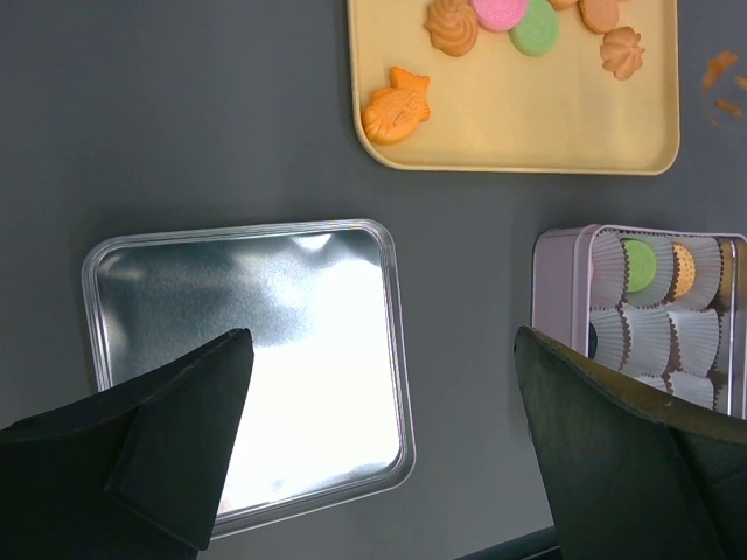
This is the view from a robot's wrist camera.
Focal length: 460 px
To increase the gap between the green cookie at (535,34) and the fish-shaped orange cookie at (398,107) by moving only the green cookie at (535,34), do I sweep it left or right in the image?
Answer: right
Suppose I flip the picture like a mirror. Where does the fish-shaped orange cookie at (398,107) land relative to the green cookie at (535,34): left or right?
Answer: right
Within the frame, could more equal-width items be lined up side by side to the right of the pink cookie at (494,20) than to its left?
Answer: no
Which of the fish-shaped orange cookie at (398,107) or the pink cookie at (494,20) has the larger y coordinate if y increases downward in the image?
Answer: the fish-shaped orange cookie
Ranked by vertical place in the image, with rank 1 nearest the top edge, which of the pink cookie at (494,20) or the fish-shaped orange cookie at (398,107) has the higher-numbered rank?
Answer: the fish-shaped orange cookie
